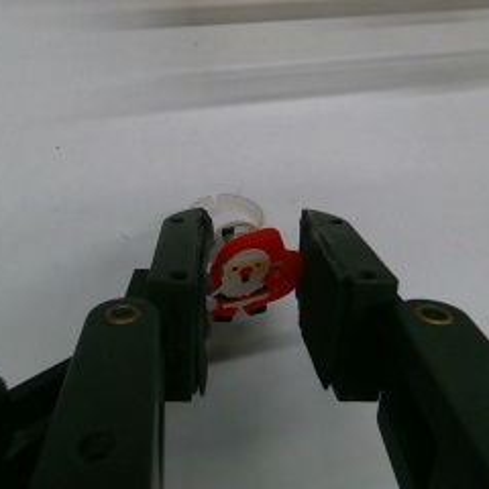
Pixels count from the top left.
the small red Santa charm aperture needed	2.0 cm.
